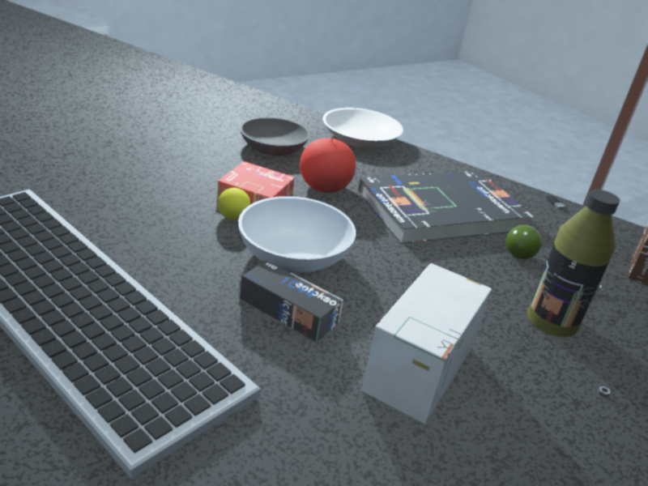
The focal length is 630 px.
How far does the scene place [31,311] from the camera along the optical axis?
0.59m

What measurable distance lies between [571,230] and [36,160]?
2.305 feet

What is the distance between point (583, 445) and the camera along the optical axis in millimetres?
565

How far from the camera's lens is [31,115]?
997 millimetres

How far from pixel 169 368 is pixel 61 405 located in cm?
9.2

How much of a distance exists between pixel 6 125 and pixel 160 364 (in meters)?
0.59

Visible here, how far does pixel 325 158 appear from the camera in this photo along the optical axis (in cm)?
85.9

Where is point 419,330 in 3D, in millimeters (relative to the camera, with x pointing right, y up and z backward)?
(83, -76, -546)

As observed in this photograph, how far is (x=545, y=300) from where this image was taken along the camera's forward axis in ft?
2.25

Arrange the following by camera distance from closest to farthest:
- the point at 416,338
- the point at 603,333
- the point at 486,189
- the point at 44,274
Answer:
the point at 416,338, the point at 44,274, the point at 603,333, the point at 486,189

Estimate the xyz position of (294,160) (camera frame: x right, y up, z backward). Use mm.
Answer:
(-46, 129, -982)

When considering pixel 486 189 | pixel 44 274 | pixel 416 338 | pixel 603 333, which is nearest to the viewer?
pixel 416 338

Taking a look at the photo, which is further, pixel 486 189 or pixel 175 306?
pixel 486 189

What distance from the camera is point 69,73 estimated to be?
117.2 cm

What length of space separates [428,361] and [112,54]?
104.6 cm

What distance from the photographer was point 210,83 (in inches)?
48.28

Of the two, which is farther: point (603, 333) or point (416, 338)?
point (603, 333)

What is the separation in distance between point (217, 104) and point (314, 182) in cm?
36.2

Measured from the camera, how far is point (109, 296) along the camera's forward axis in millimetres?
627

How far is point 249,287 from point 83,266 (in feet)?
0.58

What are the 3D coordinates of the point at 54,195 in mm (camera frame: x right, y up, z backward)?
(-345, 61, -805)

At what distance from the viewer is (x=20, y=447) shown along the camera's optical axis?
1.603ft
